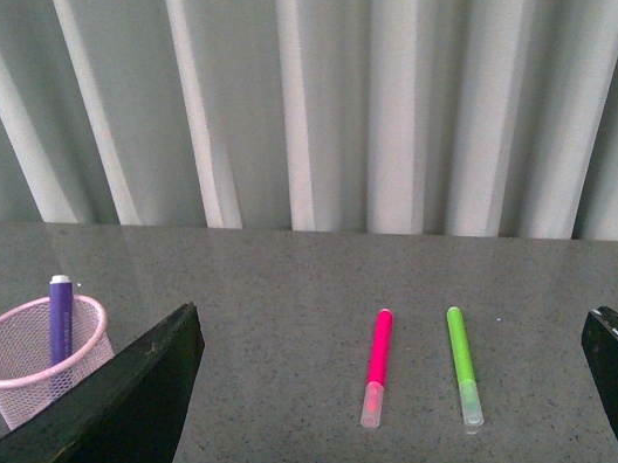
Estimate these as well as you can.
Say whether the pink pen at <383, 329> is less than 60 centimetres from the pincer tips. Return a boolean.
true
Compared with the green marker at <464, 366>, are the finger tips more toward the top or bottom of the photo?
top
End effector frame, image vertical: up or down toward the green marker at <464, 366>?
down
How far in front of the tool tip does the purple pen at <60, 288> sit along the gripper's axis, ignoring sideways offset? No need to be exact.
20 centimetres
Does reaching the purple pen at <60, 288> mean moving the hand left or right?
left
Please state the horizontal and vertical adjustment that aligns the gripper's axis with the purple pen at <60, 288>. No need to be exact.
23 centimetres to the left and 16 centimetres down
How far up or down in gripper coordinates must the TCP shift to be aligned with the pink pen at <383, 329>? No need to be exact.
26 centimetres down
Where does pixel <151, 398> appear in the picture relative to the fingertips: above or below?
below
